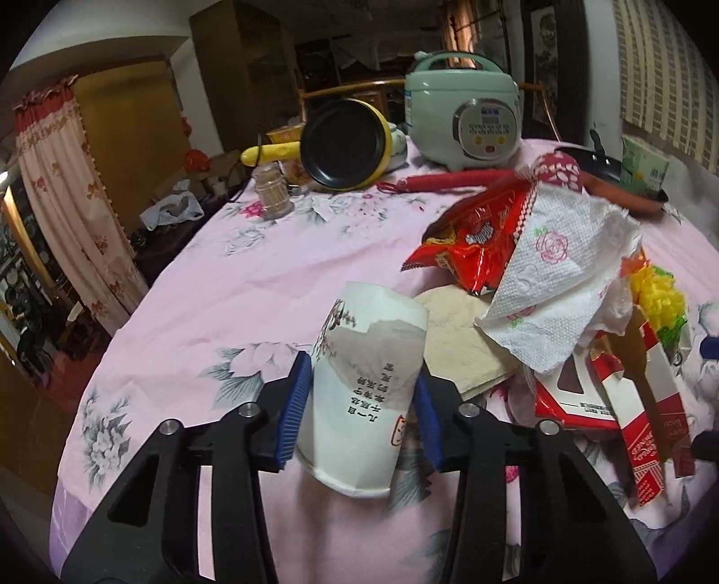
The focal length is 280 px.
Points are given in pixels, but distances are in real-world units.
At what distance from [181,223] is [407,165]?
5.102ft

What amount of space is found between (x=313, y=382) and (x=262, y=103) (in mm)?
2452

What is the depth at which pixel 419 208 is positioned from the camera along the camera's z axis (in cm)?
33.4

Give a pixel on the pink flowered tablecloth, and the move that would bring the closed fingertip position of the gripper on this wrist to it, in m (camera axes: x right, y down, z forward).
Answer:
[225, 287], offset (-0.139, -0.034, 0.131)

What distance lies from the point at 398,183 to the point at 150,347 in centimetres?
37.0

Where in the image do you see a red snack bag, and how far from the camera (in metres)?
(477, 242), 0.181 metres

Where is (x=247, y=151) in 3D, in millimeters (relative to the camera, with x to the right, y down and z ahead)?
(-212, -257, 445)

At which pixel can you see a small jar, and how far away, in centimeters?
(272,193), 37.9 centimeters

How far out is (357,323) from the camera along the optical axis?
106 mm

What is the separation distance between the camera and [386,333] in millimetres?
102

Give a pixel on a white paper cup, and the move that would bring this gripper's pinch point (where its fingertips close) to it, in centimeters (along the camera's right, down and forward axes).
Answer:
[369,341], offset (0.4, -1.4, -2.8)

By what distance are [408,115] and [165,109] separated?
2.23 metres

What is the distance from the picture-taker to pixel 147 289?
1398 millimetres

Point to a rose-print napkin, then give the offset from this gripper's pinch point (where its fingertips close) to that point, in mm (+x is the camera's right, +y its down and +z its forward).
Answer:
(562, 278), offset (99, -39, -22)

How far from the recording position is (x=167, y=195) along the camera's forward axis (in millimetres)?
1512

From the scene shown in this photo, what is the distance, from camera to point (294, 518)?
0.340 ft

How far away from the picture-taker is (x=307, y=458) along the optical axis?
9.9cm

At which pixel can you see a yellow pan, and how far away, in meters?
[346,143], 0.397 meters

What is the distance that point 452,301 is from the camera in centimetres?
17.4

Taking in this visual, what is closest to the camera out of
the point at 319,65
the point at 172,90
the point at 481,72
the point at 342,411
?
the point at 342,411

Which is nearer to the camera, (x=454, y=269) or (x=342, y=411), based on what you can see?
(x=342, y=411)

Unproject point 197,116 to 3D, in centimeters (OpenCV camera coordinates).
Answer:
(-137.3, -144.4, 170.8)

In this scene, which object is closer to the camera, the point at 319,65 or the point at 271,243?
the point at 271,243
